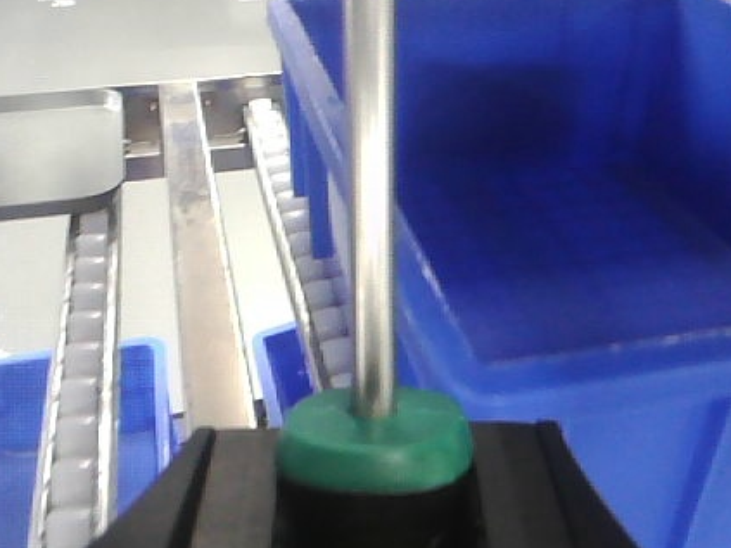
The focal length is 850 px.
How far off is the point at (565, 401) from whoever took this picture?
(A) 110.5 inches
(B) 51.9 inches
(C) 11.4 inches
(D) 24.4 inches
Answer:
(C) 11.4 inches
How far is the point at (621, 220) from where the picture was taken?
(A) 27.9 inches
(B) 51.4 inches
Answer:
(A) 27.9 inches
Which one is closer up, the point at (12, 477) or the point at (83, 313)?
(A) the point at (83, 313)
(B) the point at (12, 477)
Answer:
(A) the point at (83, 313)
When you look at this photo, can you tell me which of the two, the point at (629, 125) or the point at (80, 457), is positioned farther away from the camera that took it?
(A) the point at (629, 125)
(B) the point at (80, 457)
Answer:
(A) the point at (629, 125)
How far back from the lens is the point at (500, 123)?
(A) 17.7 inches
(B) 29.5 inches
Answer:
(B) 29.5 inches
